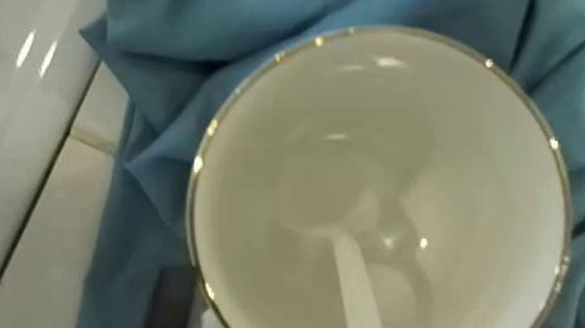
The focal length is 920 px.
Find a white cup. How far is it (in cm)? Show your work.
Position in the image: (381, 142)
Endpoints: (189, 217), (570, 217)
Span in pixels = 570 - 189 = 381 px
True span ≈ 9.2 cm
Depth = focal length · true span / span in pixels = 920 · 9.2 / 381 = 22.2 cm
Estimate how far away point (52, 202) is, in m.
0.31
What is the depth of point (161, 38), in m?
0.28
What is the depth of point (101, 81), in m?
0.31
